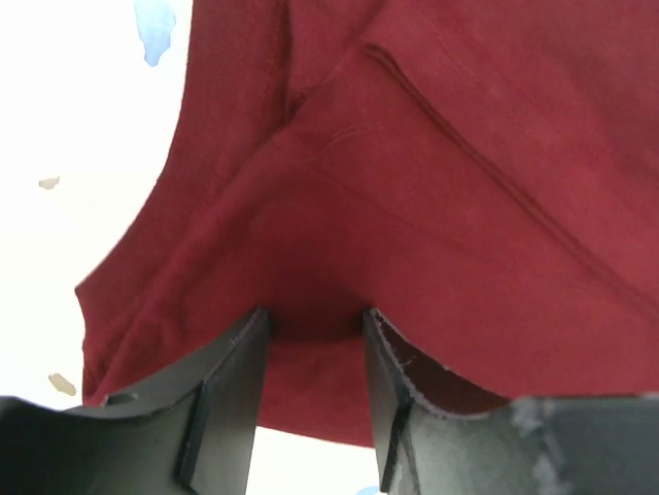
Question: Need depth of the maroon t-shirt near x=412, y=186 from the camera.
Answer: Somewhere near 130 mm.

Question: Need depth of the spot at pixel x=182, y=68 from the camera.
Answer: Somewhere near 117 mm.

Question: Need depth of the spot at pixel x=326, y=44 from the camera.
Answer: Somewhere near 115 mm.

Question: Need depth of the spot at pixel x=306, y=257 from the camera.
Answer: Somewhere near 137 mm.

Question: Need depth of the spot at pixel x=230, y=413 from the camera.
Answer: Somewhere near 90 mm.

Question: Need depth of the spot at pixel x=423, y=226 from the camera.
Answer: Somewhere near 135 mm.

